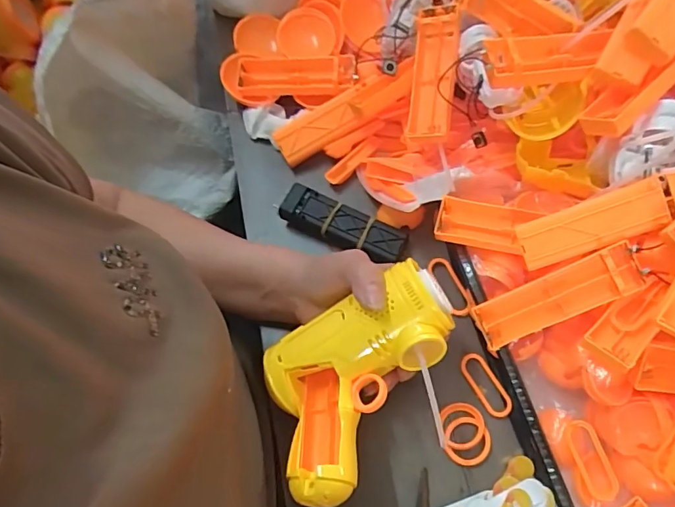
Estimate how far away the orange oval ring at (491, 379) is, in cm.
37.3
